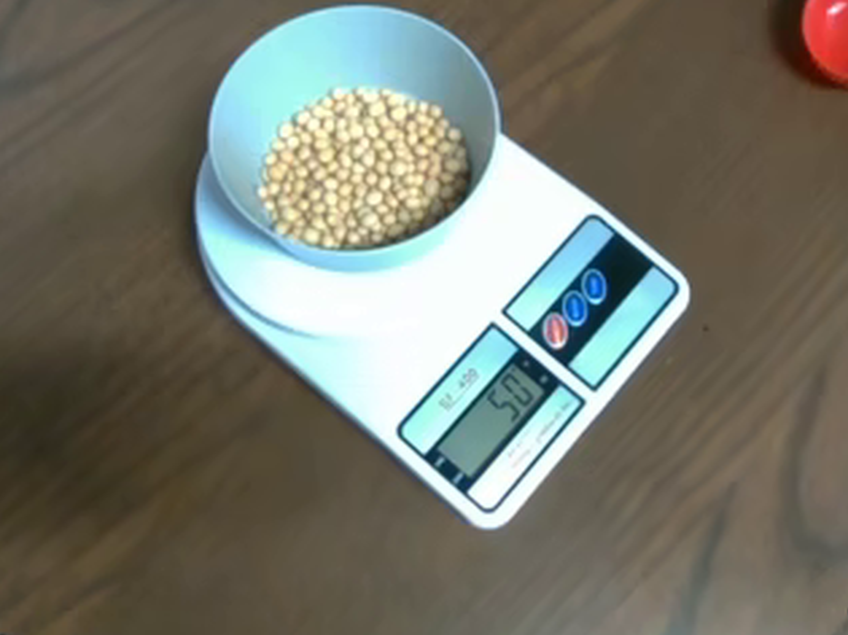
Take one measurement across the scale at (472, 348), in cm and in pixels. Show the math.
Real size ≈ 15.5 cm
Edge pixels: (315, 389), (523, 149)
Apparent size = √((523 - 315)² + (389 - 149)²) = 318 px
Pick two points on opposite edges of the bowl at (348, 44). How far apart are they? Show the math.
Real size ≈ 11.8 cm
Edge pixels: (264, 232), (449, 33)
Apparent size = √((449 - 264)² + (232 - 33)²) = 272 px
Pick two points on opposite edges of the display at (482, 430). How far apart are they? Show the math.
Real size ≈ 5.2 cm
Edge pixels: (453, 464), (529, 377)
Apparent size = √((529 - 453)² + (464 - 377)²) = 116 px
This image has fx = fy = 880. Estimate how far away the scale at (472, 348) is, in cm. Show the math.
Depth = focal length · real size / apparent size = 880 · 15.5 / 318 = 42.9 cm
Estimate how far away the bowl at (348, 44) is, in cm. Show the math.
Depth = focal length · real size / apparent size = 880 · 11.8 / 272 = 38.2 cm
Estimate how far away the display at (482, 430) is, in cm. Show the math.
Depth = focal length · real size / apparent size = 880 · 5.2 / 116 = 39.4 cm
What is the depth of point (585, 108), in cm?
46.3
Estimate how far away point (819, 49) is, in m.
0.455
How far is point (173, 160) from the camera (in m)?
0.457
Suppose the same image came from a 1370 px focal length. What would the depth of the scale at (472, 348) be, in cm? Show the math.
Depth = focal length · real size / apparent size = 1370 · 15.5 / 318 = 66.8 cm
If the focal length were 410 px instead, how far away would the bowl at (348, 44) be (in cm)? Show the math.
Depth = focal length · real size / apparent size = 410 · 11.8 / 272 = 17.8 cm
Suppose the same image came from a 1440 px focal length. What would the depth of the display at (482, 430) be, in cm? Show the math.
Depth = focal length · real size / apparent size = 1440 · 5.2 / 116 = 64.6 cm
